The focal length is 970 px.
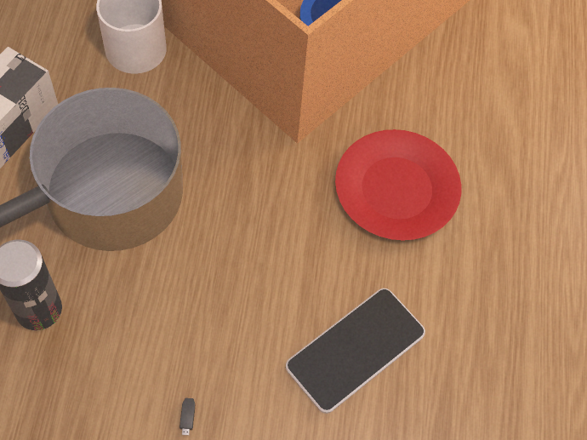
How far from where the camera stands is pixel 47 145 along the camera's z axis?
1.137 meters

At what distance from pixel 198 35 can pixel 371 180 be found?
28.9cm

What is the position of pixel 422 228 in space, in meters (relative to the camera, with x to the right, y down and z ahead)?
(0.155, 0.010, 1.160)

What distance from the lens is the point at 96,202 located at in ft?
3.818

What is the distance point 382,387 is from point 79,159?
1.512 feet

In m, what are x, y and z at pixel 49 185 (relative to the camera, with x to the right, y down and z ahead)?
(-0.296, -0.042, 1.172)

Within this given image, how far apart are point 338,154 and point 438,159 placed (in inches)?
4.94

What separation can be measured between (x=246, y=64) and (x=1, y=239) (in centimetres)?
36.1

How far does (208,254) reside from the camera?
1145 mm

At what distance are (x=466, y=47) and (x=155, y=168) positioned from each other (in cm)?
45.2

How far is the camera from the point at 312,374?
3.528ft

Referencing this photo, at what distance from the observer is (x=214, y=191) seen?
118.3cm

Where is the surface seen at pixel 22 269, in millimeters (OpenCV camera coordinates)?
(-275, 50, 979)

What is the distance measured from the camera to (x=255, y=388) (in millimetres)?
1073

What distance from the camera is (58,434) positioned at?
103.9 cm

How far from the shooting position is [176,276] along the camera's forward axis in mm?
1130

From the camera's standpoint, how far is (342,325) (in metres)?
1.103
